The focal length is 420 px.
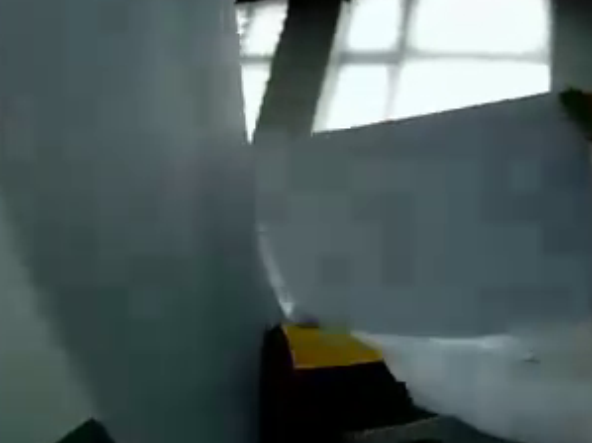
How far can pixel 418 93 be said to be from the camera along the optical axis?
2647 mm

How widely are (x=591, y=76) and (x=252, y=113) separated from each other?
8.881 ft

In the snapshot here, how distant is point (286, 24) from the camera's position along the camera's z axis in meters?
3.44

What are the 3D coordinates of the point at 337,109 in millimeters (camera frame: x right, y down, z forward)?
(318, -826, 3037)

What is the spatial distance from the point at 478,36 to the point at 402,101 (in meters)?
0.70

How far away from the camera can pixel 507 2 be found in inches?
89.09

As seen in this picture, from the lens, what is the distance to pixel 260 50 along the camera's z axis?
141.79 inches

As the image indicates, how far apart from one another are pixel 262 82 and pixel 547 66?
2374 millimetres

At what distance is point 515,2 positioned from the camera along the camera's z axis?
2228 millimetres

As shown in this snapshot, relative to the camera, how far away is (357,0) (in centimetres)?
302.9

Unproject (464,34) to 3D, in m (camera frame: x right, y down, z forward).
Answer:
(1.174, -1.199, 2.462)

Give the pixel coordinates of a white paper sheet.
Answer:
(115, 151)

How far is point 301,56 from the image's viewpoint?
3271mm

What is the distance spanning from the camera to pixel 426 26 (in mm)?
2643
